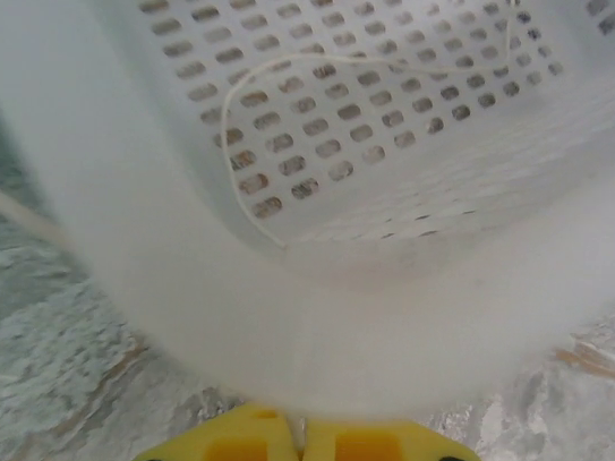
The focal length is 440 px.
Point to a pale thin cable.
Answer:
[223,118]

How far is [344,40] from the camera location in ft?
0.602

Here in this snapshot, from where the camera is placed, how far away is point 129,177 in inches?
1.74

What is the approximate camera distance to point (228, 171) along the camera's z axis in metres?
0.156

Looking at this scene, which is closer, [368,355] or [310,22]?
[368,355]

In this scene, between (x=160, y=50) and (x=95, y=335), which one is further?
(x=160, y=50)

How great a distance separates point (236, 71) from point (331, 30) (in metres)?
0.046

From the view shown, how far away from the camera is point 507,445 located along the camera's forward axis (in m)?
0.161

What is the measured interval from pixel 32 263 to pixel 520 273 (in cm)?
13.9

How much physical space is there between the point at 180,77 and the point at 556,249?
0.457 ft

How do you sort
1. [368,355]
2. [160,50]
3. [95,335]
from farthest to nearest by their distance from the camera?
1. [160,50]
2. [95,335]
3. [368,355]

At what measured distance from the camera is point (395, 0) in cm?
19.7

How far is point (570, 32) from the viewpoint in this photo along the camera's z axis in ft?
0.707

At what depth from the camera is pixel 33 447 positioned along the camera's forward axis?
0.404 ft

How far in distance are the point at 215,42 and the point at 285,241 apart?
0.079 metres

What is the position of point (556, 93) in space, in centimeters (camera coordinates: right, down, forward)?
(11.5, -6.3, 20.8)

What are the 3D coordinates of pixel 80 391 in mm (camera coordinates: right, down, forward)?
(-69, 49, 130)

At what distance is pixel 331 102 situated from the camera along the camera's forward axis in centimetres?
17.4
